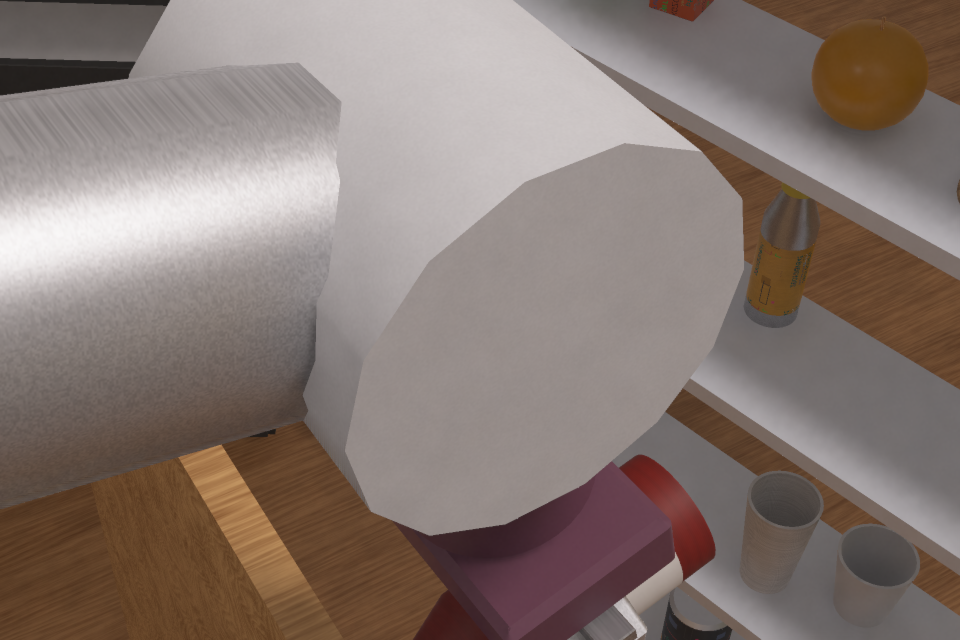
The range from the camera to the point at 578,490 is 39.5cm.
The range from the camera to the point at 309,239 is 27.2cm.
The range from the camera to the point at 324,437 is 29.5cm.
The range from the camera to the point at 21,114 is 26.1cm.
